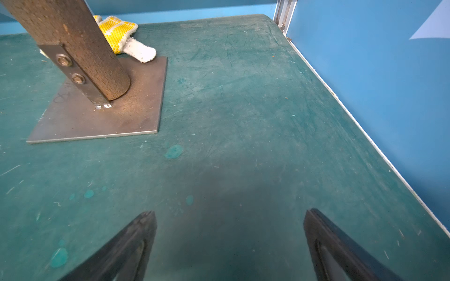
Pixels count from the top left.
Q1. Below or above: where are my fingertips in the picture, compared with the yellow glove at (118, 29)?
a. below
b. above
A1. a

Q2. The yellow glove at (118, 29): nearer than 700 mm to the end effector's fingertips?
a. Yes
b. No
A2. a

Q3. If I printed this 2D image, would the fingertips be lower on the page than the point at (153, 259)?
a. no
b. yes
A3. a

